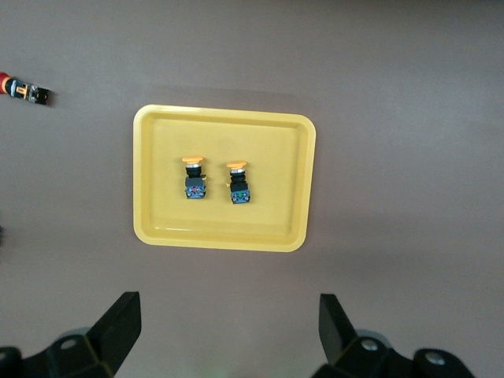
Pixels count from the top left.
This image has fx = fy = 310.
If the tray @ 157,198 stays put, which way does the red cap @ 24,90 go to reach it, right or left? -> right
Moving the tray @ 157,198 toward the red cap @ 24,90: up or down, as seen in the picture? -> up
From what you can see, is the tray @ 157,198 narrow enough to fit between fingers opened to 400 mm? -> yes
